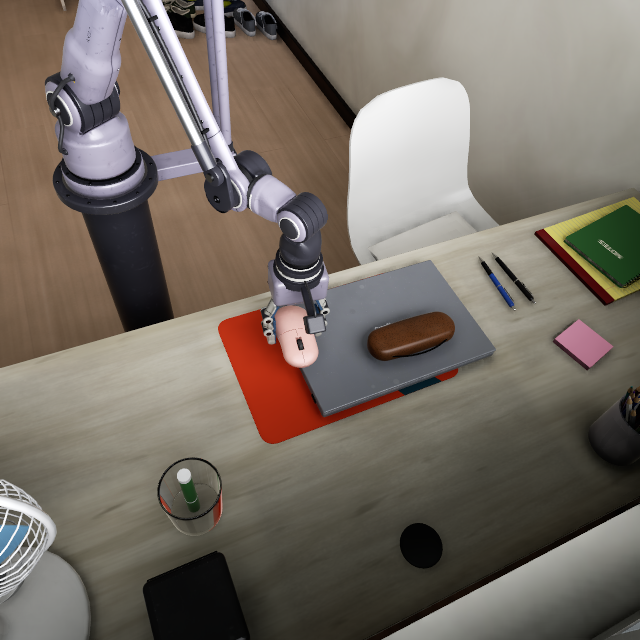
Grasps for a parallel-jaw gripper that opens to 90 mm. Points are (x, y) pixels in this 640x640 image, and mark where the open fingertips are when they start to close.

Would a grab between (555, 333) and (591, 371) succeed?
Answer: Yes

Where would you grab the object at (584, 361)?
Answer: [[567, 323], [605, 359]]

